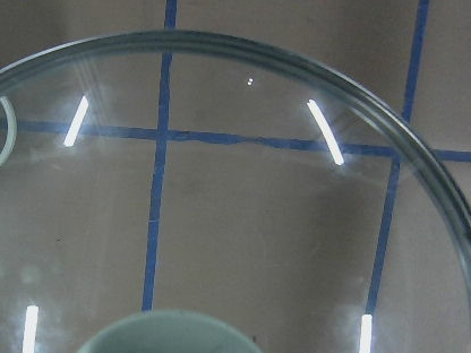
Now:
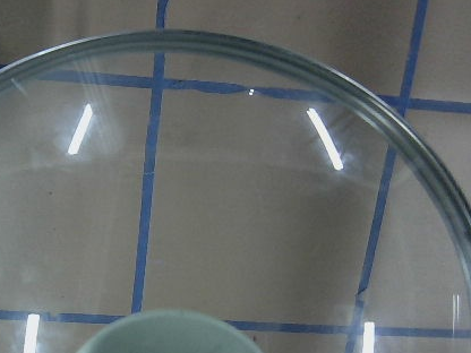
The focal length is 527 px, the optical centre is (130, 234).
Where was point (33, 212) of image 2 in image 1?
[48, 257]
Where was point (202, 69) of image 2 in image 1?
[209, 120]
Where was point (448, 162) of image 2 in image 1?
hidden
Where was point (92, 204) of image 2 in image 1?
[104, 249]
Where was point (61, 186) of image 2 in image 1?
[75, 232]
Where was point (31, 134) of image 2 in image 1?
[46, 183]
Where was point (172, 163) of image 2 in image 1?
[181, 209]
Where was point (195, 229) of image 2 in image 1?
[204, 272]
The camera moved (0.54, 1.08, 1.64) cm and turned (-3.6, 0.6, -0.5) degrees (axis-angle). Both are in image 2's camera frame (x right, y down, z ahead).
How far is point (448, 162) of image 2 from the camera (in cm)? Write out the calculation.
In image 1: hidden, so can't triangulate
Estimated depth ~ 51.3 cm
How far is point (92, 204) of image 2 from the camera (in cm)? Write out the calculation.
In image 1: (104, 249)
Lens distortion: small
Without the rotation = (104, 249) rotated by (3.6, -0.6, 0.5) degrees = (98, 216)
Disparity in y = 216 - 204 = 12 px
Pixels from centre = 216 - 234 = -18 px
Depth = (focal length * move down - pixels from centre * move ahead) / disparity = (527 * 1.08 - (-18) * 1.64) / 12 = (569.16 - (-29.52)) / 12 = 598.68 / 12 = 49.9 cm
